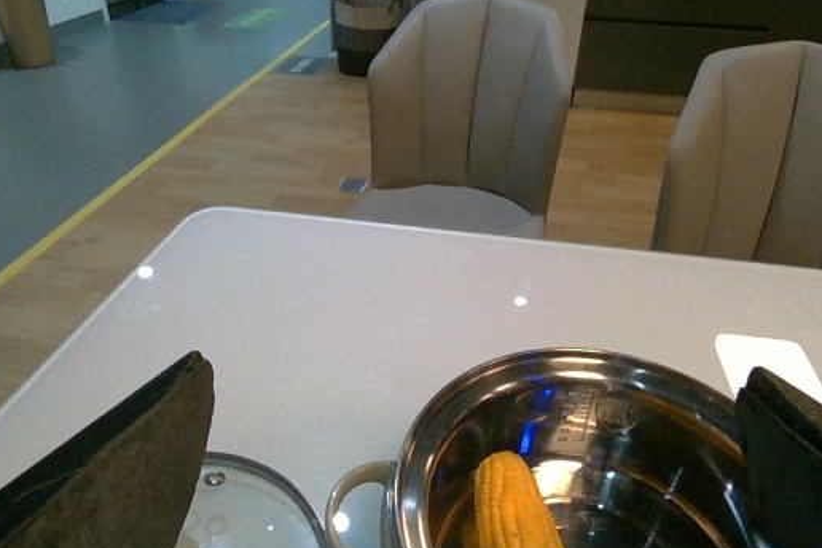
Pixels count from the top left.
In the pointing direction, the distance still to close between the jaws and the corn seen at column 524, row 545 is 12.6 cm.
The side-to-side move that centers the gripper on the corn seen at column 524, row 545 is 4.8 cm to the right.
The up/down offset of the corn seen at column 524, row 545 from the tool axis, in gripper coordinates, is 22.4 cm down.
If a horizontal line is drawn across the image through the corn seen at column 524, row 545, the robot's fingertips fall above it.
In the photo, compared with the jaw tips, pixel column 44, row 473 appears lower.
